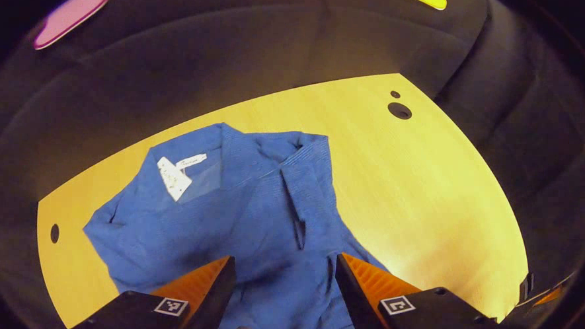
Between the point at (292, 232) and the point at (405, 156), the one lying at greater depth is the point at (405, 156).
The estimated depth of the point at (279, 283) from the camera is 0.215 metres.
In camera coordinates, the point at (451, 211) has a depth of 0.288 metres.
Measured from the camera, the point at (188, 94) is 0.307 metres away.
From where the picture was taken, the point at (366, 67) is about 0.433 metres away.
